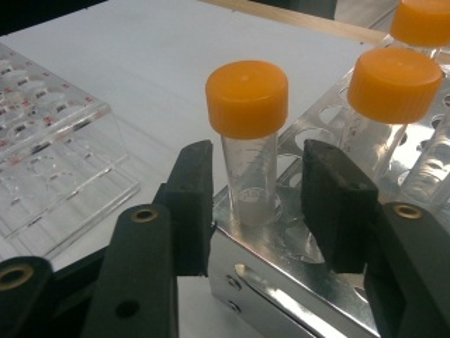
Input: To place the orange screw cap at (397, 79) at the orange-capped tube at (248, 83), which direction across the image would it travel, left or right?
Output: left
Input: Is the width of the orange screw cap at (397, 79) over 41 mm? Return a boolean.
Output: false
